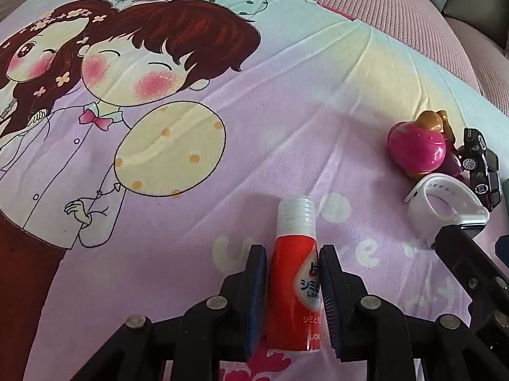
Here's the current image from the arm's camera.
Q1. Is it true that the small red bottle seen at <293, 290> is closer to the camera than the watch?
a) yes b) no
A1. a) yes

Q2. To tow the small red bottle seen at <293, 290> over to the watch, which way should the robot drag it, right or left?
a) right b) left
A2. a) right

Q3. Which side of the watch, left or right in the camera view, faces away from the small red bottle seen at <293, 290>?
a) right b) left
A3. a) right

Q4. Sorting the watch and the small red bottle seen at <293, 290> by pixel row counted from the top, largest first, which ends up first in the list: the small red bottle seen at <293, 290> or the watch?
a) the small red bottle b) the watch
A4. a) the small red bottle

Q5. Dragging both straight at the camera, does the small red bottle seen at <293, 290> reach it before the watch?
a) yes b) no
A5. a) yes

